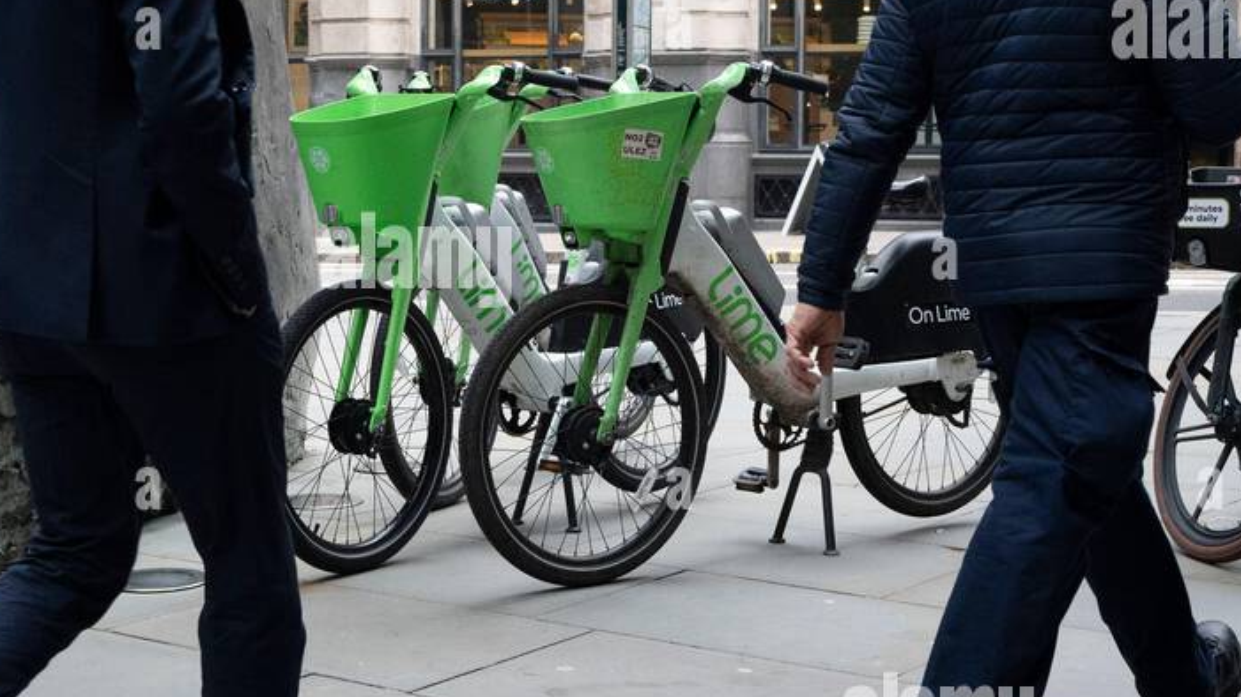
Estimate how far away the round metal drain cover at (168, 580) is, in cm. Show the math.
Opposite edges: (126, 581), (203, 578)
Actual size ≈ 21.9 cm
Size in the image = √((203 - 126)² + (581 - 578)²) = 77 px
Focal length ≈ 2370 px
Depth = focal length · actual size / size in the image = 2370 · 21.9 / 77 = 674.1 cm
